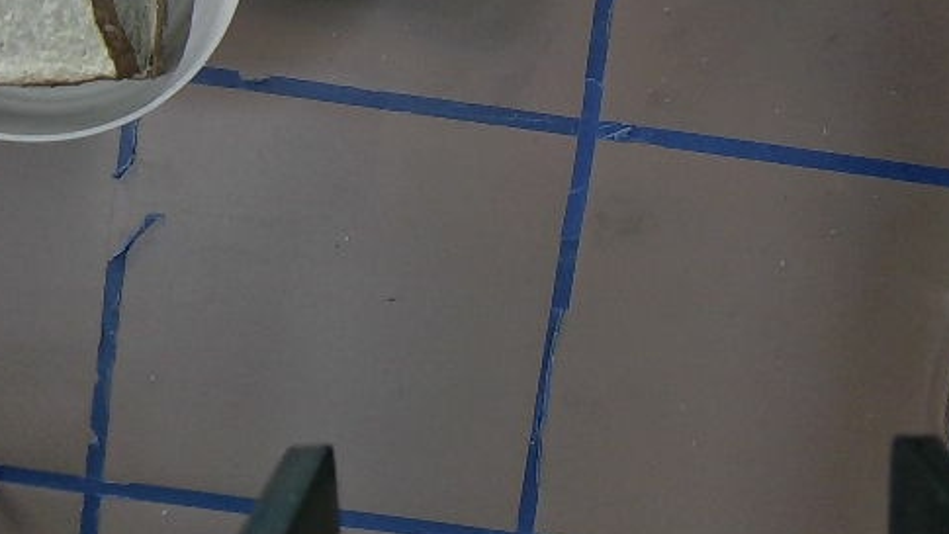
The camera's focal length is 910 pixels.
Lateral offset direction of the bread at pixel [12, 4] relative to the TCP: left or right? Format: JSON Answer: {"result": "left"}
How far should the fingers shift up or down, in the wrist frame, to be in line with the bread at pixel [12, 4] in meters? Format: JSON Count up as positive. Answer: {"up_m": 0.085}
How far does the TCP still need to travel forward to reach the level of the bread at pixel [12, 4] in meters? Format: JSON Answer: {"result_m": 0.191}
